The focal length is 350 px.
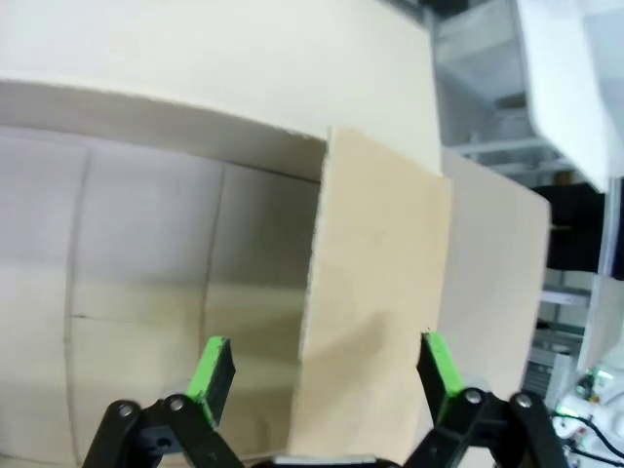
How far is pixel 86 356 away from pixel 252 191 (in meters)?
0.176

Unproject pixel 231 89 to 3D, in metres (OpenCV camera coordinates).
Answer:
(-0.040, -0.076, 0.159)

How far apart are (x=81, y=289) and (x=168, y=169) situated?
0.343 feet

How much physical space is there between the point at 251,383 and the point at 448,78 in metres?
1.824

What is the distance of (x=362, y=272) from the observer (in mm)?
158

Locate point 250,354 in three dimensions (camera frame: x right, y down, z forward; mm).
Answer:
(-50, 89, 269)

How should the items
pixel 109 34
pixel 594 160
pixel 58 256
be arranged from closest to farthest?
pixel 109 34 < pixel 58 256 < pixel 594 160

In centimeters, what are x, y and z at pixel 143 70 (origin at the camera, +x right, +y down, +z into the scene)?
(-7.9, -8.0, 13.7)

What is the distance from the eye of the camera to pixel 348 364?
6.20 inches

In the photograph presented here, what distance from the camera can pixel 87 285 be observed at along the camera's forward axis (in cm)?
20.6

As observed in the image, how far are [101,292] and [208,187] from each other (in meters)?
0.107

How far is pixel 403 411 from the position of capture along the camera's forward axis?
0.643ft

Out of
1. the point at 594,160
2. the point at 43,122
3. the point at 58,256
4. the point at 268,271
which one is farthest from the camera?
the point at 594,160

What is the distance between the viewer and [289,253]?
283 millimetres

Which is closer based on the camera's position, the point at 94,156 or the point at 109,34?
the point at 109,34

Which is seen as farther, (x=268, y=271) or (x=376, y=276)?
(x=268, y=271)

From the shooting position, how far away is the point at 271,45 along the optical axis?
17.0cm

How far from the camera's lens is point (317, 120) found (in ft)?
0.600

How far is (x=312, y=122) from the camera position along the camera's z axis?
0.181 m

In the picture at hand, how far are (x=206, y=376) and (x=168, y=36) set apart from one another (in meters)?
0.155

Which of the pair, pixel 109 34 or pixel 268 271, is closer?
pixel 109 34

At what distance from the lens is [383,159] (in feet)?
0.537

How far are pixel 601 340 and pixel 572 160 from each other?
1.055 metres
